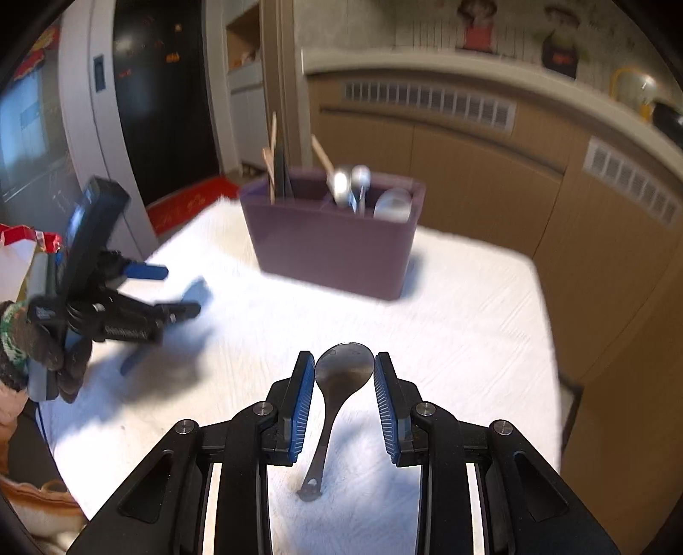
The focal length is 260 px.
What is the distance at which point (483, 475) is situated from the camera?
0.185 ft

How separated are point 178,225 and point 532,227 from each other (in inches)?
73.65

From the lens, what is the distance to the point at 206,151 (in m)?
1.875

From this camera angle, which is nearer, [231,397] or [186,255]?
[231,397]

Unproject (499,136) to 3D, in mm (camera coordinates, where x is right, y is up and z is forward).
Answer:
(383, 373, 478)

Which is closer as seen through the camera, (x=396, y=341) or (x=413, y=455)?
(x=413, y=455)

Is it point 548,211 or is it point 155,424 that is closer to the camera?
point 155,424

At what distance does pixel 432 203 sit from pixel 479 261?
1.586ft

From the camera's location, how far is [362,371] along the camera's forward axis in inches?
4.74

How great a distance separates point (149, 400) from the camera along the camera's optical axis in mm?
192

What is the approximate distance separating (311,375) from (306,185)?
247mm

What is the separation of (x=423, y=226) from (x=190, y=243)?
2.281ft

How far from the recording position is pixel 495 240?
0.641 meters

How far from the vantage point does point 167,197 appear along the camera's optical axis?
186.9cm

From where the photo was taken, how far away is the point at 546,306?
59.1 centimetres

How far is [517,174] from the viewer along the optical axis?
19.55 inches

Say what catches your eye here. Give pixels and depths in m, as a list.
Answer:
- metal spoon [341, 376]: 0.121 m

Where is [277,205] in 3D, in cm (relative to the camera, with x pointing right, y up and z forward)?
(-6.2, 8.0, 23.7)
